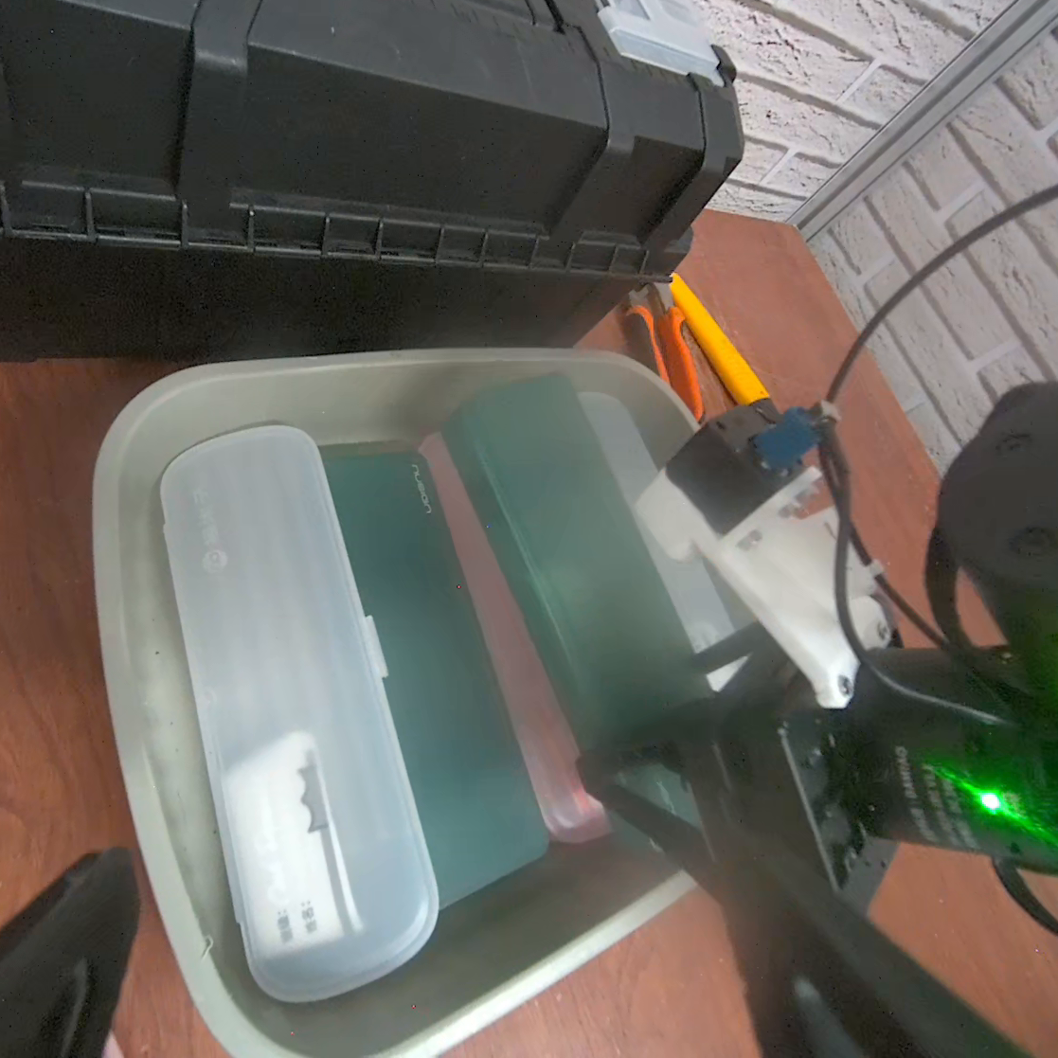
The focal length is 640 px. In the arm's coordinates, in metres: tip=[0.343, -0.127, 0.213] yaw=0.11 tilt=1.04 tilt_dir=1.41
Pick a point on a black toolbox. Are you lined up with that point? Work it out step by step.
Black toolbox: at (175, 140)
Where the gripper would land if lowered straight down: (242, 883)
Error right in the picture ≈ -0.073 m
Error up in the picture ≈ 0.215 m
Picture right, in the arm's axes = (cos(yaw), sin(yaw)) = (cos(0.11), sin(0.11)) = (0.994, 0.110)
Picture up, in the arm's axes = (-sin(yaw), cos(yaw)) = (-0.110, 0.994)
Move = error right * picture right + error up * picture up = -0.073 * (0.994, 0.110) + 0.215 * (-0.110, 0.994) = (-0.096, 0.206) m
New position = tip + move = (0.343, -0.127) + (-0.096, 0.206) = (0.247, 0.079) m
Length of the move = sqrt((-0.096)^2 + 0.206^2) = 0.227 m
Lined up (within 0.02 m)? 0.227 >= 0.02, so no
